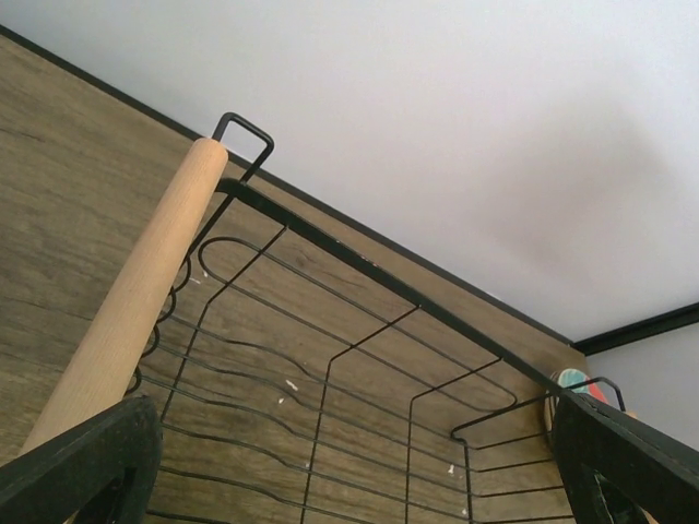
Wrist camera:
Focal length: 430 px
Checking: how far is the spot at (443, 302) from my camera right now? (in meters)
roughly 0.654 meters
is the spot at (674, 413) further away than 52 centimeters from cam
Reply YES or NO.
YES
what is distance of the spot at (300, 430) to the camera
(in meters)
roughly 0.399 meters
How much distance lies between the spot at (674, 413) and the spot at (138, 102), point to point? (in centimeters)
roughly 101.8 centimeters
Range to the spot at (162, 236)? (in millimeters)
roughly 172 millimeters
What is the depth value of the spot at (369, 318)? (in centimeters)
roughly 53.2 centimeters
